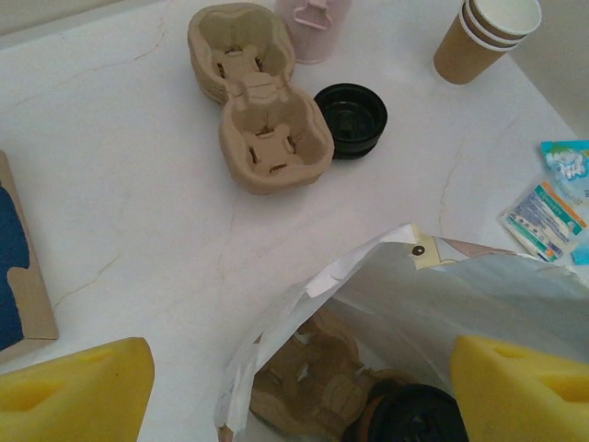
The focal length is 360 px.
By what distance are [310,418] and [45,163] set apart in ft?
1.22

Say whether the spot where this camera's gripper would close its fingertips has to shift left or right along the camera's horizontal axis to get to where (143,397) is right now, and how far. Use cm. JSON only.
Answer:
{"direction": "left", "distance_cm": 4.0}

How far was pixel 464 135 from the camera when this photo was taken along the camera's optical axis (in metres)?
0.50

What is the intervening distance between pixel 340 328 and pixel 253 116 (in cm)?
23.2

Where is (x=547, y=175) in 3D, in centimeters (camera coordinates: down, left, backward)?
(-6.3, -35.0, -49.8)

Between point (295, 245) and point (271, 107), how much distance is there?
0.496 ft

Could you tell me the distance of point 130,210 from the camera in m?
0.38

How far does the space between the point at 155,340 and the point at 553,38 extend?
27.89 inches

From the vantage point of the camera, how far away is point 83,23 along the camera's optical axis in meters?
0.44

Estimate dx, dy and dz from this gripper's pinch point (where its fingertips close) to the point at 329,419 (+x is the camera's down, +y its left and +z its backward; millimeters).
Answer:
(143, -29, -229)

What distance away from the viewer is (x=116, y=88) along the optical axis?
0.42 metres

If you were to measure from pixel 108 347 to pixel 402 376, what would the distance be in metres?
0.32

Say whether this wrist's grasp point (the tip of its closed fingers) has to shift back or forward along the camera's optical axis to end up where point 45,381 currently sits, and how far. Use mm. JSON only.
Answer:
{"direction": "back", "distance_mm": 22}

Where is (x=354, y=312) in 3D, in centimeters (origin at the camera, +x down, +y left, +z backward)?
(8.9, -5.8, -35.0)

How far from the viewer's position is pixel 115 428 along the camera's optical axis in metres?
0.08

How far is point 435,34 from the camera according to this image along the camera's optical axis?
55.0 centimetres

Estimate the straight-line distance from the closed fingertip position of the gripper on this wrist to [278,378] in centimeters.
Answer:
28.5

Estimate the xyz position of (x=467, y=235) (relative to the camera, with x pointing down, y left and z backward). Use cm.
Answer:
(1.9, -21.6, -45.3)

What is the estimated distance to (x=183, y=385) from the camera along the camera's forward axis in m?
0.34

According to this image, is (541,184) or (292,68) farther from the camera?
(541,184)

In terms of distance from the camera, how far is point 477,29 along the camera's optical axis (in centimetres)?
42.4

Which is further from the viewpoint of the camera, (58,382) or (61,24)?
(61,24)

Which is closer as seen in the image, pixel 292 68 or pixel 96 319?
pixel 96 319

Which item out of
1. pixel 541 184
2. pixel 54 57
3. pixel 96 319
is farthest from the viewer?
pixel 541 184

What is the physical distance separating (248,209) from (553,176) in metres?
0.42

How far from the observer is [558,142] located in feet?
1.69

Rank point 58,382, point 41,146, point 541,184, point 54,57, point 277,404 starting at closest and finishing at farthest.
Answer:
point 58,382 < point 277,404 < point 41,146 < point 54,57 < point 541,184
